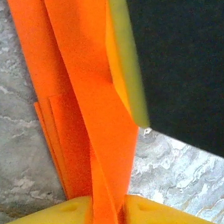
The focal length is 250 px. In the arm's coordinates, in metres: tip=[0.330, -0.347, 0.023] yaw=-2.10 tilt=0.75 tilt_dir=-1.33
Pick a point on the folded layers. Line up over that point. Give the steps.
Folded layers: at (88, 91)
Spot straight below the gripper: (105, 208)
Gap right in the picture ≈ -0.011 m
Gap up in the picture ≈ 0.043 m
Picture right, in the arm's axes = (cos(yaw), sin(yaw)) = (cos(-2.10), sin(-2.10)) = (-0.505, -0.863)
Picture up, in the arm's axes = (-sin(yaw), cos(yaw)) = (0.863, -0.505)
Move = gap right × picture right + gap up × picture up = -0.011 × (-0.505, -0.863) + 0.043 × (0.863, -0.505) = (0.043, -0.012) m
Target = tip + move = (0.330, -0.347) + (0.043, -0.012) = (0.373, -0.359) m
Length of the move = √(0.043² + (-0.012)²) = 0.045 m
Lined up before the move (within 0.02 m)? 0.045 ≥ 0.02, so no
